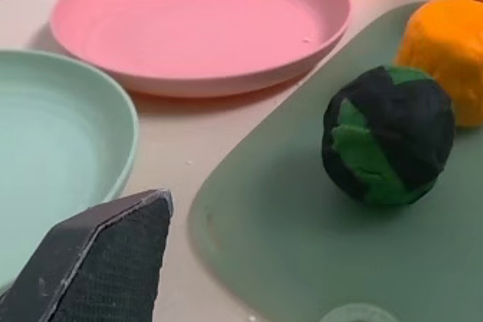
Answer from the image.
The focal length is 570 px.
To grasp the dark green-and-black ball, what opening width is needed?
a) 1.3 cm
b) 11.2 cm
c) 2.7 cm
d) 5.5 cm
d
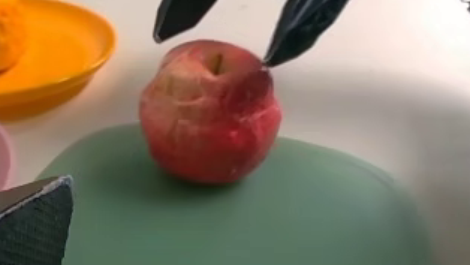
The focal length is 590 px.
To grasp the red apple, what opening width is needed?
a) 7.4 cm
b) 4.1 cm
a
